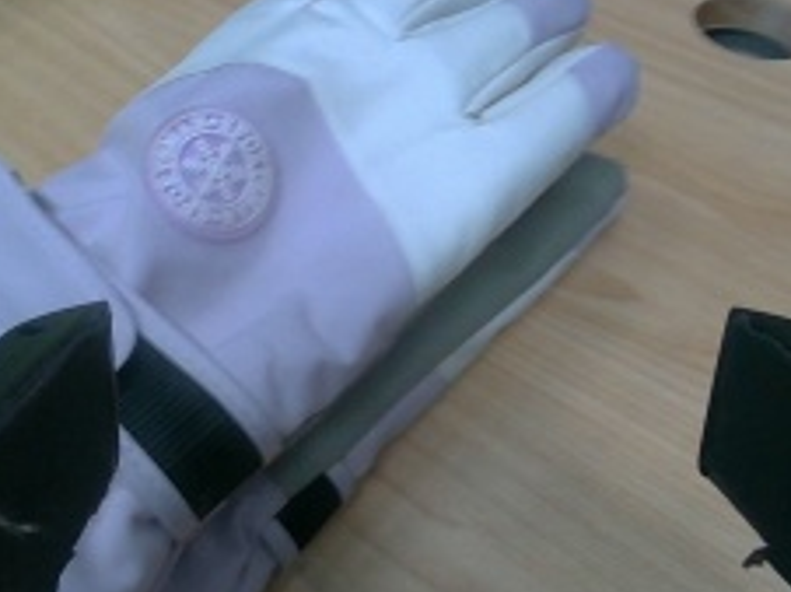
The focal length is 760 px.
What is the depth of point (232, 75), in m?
0.175
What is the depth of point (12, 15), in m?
0.334
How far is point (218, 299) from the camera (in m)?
0.155
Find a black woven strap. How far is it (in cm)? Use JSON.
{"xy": [176, 422], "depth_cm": 13.6}
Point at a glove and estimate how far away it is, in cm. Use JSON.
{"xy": [295, 229], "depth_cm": 16.6}
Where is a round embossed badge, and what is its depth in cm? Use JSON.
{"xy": [215, 173], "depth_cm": 16.2}
